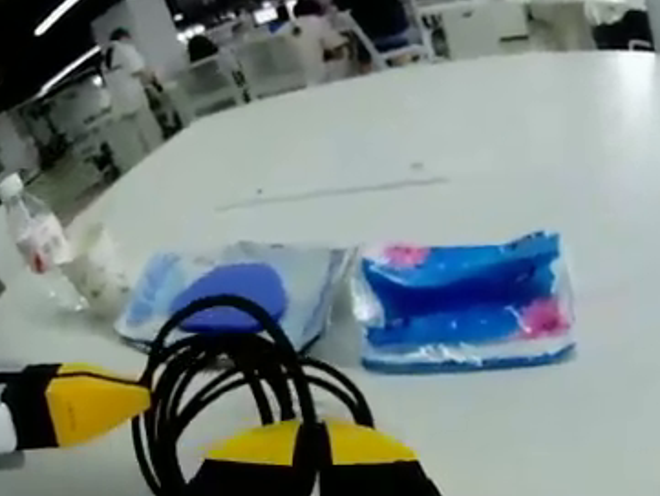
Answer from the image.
Quick one: depth of point (64, 368)? Use centimeters.
14.5 cm.
How far is point (430, 334) from where the picture was taken? Use centimeters.
22.5 cm.
Point (262, 346) is how far from the blue pouch at (465, 301)? Use centimeters.
12.8 cm.
Estimate the distance from the camera to the blue pouch at (465, 301). Use centimeters.
22.7 cm.
